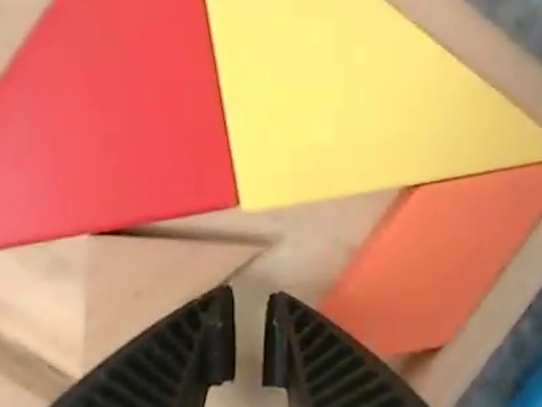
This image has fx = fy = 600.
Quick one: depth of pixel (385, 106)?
11.9 cm.

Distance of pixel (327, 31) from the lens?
11.6 cm.

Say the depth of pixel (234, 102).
11.6 cm.

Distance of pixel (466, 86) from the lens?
12.1 cm.

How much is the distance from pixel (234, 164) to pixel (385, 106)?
3.2 cm.

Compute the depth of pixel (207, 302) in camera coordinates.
11.4 cm.

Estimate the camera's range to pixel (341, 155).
11.9 cm.

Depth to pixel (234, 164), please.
11.7 cm.

